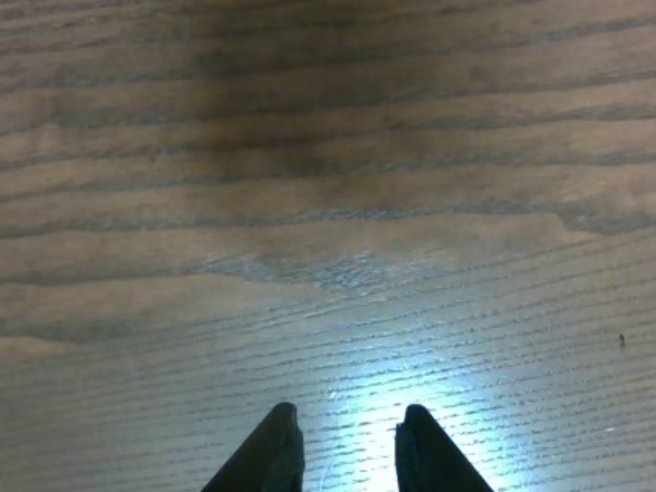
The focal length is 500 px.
Estimate the camera's range to the point at (457, 39).
Approx. 5.9 in
Distance of the point at (22, 341) from the lens?
Approx. 6.6 in
Estimate, in the real 3D scene, the distance from the point at (590, 455) to the point at (58, 85).
Approx. 8.3 in
Give me the range from the camera to the point at (242, 234).
Approx. 6.3 in
Is the point at (373, 359) at less than 10 in from the camera?
Yep
How far back from the lens is the point at (590, 455)?
Approx. 6.6 in
How far away does the point at (191, 362) sit from the point where this was shot?
Approx. 6.6 in
